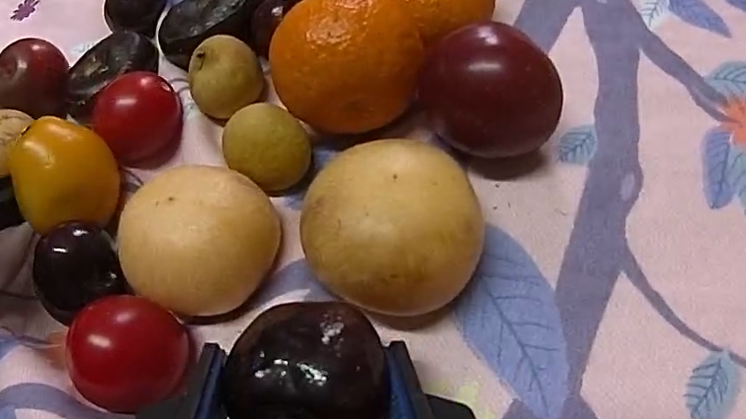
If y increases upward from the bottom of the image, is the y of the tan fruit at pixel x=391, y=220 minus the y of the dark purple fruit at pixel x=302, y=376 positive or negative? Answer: Positive.
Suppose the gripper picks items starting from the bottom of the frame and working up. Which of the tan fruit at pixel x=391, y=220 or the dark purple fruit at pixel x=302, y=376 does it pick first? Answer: The dark purple fruit.
